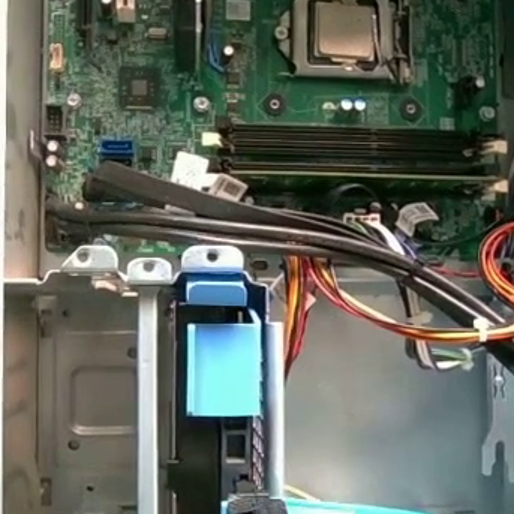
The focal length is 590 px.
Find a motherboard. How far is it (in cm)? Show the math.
Location: (316, 57)
Edges: (45, 80), (495, 80)
Size in pixels = 495 - 45 = 450 px
Physical size ~ 24.3 cm
Depth = focal length * physical size / size in pixels = 590 * 24.3 / 450 = 31.9 cm
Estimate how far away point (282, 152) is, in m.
0.302
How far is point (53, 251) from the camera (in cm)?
29.8
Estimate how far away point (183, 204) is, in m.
0.239
